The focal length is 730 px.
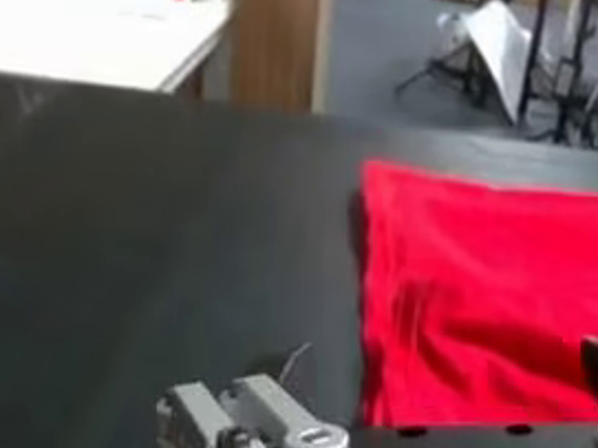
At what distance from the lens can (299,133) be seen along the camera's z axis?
546mm

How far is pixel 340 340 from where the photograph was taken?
0.327 meters

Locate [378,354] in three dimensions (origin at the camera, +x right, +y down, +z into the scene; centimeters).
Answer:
(3.5, 5.5, 31.1)

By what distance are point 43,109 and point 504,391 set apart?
39.3cm

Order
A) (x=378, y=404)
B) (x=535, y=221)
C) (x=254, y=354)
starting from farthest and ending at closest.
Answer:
(x=535, y=221), (x=254, y=354), (x=378, y=404)

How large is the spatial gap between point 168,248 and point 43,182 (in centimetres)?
10.2

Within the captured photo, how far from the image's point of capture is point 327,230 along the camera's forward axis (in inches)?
16.42

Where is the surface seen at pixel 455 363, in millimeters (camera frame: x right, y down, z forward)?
(66, 59, 303)

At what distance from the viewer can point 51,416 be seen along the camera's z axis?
27.7cm

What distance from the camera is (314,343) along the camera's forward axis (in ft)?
1.061

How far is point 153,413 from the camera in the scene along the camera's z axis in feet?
0.920

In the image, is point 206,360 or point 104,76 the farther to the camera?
point 104,76

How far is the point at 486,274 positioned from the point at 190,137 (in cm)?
24.1

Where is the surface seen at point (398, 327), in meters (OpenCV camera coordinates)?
(0.046, 0.047, 0.330)

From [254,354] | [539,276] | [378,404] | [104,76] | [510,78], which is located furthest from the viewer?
[510,78]

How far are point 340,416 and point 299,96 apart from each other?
2.642ft

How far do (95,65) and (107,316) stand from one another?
414mm

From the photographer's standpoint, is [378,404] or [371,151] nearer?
[378,404]

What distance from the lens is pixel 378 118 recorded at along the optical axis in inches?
120.76

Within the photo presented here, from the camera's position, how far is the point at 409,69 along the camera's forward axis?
12.445 ft

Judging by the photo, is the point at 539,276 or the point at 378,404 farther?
the point at 539,276

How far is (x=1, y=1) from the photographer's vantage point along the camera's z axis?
83.5cm

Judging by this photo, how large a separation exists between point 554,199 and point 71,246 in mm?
290
